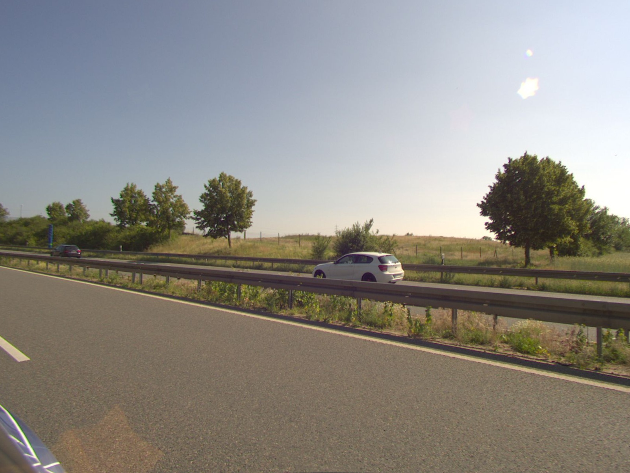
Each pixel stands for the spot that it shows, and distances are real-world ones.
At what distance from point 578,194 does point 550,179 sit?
2.02 meters

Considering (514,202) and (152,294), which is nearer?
(152,294)

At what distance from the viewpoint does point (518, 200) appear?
23890 mm

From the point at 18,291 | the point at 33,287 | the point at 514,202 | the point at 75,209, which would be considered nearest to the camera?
the point at 18,291

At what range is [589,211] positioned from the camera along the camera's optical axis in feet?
103

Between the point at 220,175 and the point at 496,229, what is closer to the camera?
the point at 496,229

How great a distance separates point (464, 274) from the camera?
1789 centimetres

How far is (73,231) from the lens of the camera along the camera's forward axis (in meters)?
74.2

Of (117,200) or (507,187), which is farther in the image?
(117,200)

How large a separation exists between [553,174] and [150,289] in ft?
79.4

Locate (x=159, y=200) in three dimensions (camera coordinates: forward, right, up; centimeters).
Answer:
(4689, -1821, 408)

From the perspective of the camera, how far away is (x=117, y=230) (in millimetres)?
61666

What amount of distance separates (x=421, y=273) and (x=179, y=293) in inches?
326

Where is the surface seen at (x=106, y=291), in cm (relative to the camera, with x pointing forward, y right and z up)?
(1263, -656, -166)

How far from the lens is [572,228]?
2370 cm

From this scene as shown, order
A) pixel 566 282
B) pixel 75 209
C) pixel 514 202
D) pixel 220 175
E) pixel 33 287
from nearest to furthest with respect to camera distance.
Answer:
pixel 33 287 < pixel 566 282 < pixel 514 202 < pixel 220 175 < pixel 75 209

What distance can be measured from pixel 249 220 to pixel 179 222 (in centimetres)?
1465

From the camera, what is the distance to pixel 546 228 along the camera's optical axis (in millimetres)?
24593

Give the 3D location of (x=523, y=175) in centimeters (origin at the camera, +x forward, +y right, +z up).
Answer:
(2614, 1416, 400)

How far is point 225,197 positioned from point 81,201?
59.6 metres

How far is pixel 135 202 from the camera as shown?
59648 mm

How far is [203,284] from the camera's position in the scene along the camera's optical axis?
43.2ft

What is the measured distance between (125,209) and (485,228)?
50.1 metres
